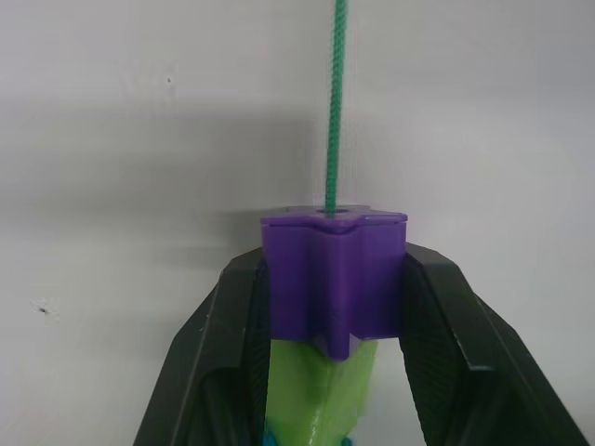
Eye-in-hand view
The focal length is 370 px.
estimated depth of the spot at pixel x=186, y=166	4 inches.
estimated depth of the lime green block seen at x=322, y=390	4 inches.
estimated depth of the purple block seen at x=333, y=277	3 inches.
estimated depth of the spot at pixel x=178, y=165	4 inches.
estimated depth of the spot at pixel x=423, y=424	3 inches.
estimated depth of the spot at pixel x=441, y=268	3 inches.
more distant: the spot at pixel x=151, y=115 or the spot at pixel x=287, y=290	The spot at pixel x=151, y=115.
